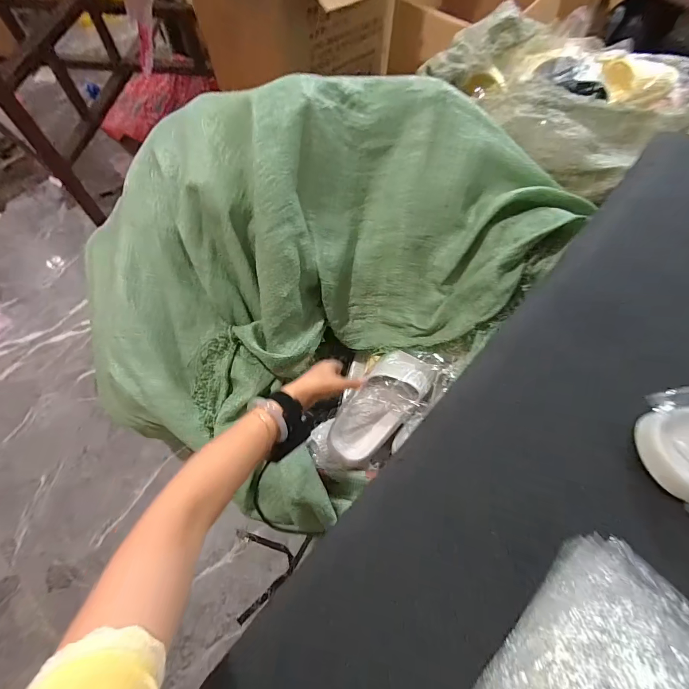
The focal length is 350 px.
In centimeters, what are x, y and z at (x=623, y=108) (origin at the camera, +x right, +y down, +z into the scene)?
(55.9, -47.4, 70.6)

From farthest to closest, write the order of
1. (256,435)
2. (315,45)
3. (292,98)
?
1. (315,45)
2. (292,98)
3. (256,435)

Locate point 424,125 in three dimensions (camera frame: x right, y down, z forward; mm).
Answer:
(139, -379, 611)

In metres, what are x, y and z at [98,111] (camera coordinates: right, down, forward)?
(-1.004, -0.949, 1.437)

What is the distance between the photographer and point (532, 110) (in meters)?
0.679

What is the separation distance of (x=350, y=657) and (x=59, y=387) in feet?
4.418

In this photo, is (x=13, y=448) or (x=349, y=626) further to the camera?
(x=13, y=448)

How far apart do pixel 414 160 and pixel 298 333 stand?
0.375 m

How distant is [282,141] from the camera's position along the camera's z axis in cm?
51.1

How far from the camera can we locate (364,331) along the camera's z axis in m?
0.748

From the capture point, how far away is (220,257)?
0.609 metres

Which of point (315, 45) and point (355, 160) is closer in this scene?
point (355, 160)

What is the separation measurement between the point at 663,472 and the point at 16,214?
1.950 m

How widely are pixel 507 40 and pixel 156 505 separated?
112.0 cm

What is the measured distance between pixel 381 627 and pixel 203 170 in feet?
2.007

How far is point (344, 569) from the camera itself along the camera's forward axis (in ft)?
0.996

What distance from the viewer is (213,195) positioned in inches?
21.48

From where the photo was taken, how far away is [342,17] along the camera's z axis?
2.861 feet

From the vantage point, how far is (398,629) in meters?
0.284

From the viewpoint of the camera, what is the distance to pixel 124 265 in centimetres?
59.9

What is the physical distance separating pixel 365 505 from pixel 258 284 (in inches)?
15.35

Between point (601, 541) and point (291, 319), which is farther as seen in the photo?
point (291, 319)

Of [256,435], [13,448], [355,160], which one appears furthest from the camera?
[13,448]
